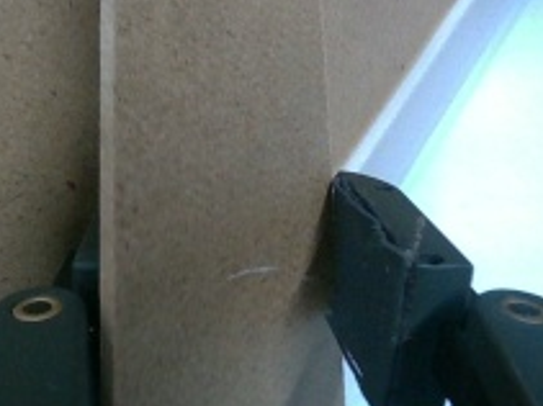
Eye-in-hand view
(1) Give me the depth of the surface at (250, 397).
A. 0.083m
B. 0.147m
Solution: A
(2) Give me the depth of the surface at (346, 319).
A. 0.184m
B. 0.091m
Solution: B
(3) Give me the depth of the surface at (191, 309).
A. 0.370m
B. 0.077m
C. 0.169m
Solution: B
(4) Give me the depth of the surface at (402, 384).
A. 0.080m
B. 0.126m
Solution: A
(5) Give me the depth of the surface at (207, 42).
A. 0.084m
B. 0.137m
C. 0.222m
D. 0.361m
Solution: A
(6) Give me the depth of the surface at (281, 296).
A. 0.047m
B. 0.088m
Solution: B
